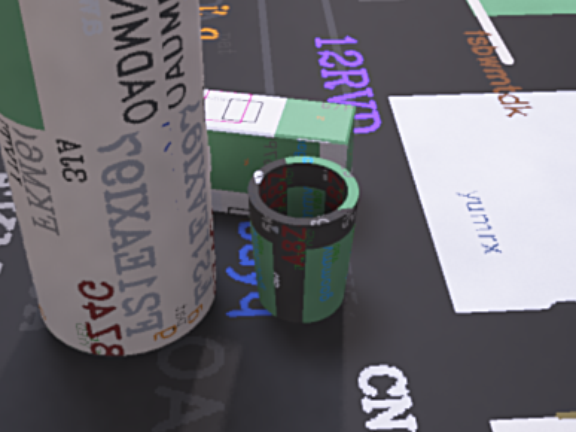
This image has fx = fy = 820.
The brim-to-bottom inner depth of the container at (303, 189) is 38 mm.
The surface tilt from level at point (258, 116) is 0 deg.
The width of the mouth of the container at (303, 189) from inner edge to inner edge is 26 mm.
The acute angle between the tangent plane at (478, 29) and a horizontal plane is 0 deg.
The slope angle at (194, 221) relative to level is 90 deg.
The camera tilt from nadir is 50 deg.
